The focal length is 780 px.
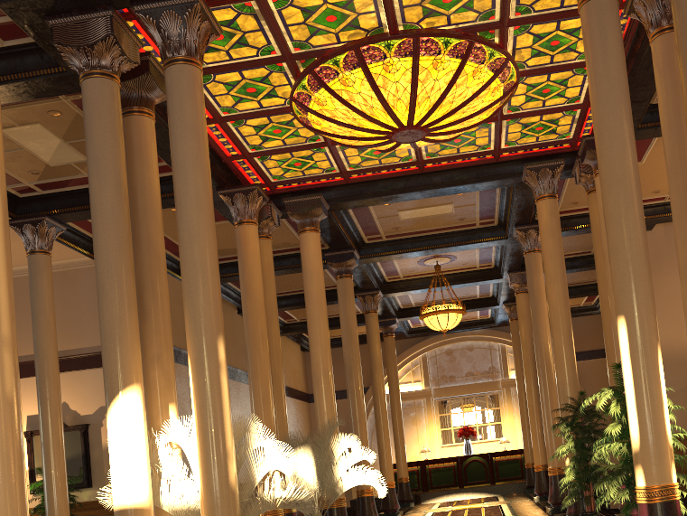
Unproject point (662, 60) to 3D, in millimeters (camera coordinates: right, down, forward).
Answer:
(3173, -1965, 8147)

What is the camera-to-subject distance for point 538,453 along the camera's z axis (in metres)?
18.9

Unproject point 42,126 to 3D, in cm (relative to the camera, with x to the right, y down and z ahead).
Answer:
(-385, -162, 1098)

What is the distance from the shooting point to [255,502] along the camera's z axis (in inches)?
296

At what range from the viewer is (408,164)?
43.3 ft

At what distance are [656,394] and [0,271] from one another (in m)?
5.14

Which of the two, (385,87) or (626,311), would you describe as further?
(385,87)

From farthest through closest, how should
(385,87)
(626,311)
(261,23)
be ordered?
(385,87), (261,23), (626,311)

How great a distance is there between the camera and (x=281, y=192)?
545 inches

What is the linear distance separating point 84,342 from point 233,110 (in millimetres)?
7716

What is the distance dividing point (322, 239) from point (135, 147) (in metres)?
8.24

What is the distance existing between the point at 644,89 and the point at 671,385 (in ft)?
27.4

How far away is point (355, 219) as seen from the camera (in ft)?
51.7

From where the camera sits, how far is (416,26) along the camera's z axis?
939 cm

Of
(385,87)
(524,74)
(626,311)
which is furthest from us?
(524,74)

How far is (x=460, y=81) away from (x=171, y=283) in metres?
9.36

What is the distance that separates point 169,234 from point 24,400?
471 centimetres

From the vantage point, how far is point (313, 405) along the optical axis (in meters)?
29.1

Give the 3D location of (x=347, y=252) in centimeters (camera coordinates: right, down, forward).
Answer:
(8, -9, 1664)

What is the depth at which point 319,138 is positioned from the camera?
12.0 m

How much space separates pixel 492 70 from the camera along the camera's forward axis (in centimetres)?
1000

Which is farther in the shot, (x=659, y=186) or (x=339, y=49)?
(x=659, y=186)

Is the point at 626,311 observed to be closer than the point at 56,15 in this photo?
Yes
